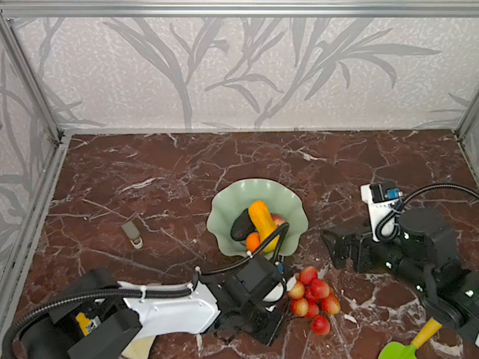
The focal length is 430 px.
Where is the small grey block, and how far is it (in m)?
(132, 232), 0.986 m
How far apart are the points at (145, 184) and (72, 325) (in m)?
0.65
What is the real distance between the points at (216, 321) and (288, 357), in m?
0.28
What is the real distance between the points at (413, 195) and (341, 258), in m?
0.15
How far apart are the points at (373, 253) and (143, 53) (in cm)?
74.4
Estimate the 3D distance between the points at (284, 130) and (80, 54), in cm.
58.8
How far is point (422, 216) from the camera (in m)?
0.59
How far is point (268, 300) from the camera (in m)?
0.76
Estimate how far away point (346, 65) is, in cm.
112.1
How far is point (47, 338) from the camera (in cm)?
47.2
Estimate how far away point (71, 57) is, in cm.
108.2
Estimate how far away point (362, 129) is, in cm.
125.3
